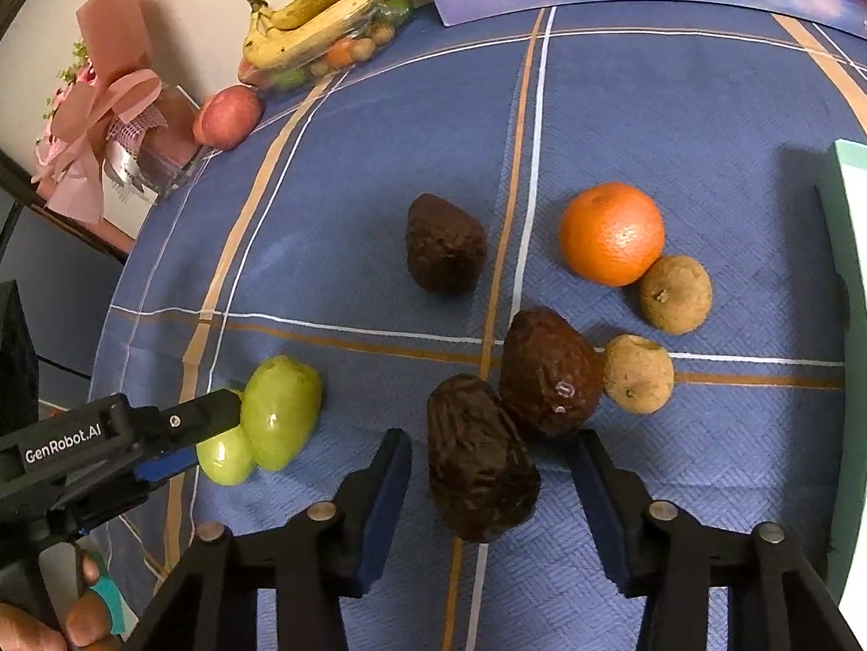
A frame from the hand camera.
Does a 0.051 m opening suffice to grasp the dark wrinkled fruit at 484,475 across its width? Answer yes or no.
yes

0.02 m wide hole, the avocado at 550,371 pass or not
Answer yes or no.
no

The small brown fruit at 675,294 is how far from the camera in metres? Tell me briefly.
Maybe 0.114 m.

